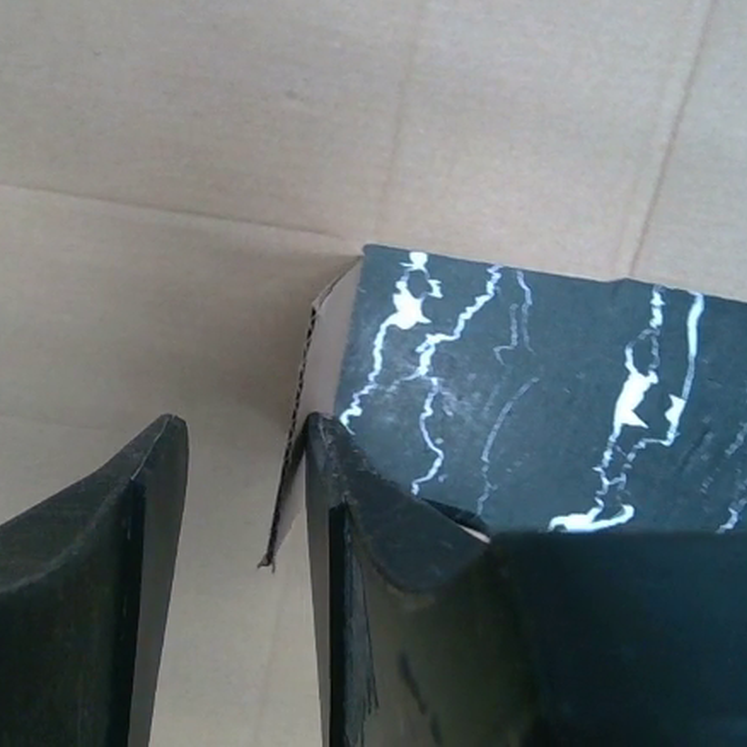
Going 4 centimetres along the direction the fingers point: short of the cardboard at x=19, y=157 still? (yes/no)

Yes.

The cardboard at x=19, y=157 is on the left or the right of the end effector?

Left.

